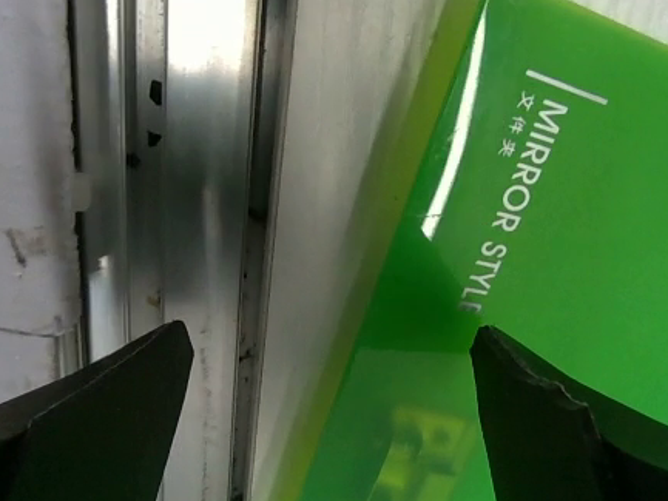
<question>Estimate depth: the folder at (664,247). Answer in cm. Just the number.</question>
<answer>15.4</answer>
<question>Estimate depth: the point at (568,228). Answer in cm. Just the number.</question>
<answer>14.6</answer>
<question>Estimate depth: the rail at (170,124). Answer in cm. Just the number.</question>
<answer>13.4</answer>
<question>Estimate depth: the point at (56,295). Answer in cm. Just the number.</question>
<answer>13.5</answer>
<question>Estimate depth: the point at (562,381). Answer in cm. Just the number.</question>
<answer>10.3</answer>
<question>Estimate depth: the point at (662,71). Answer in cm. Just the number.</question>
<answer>13.6</answer>
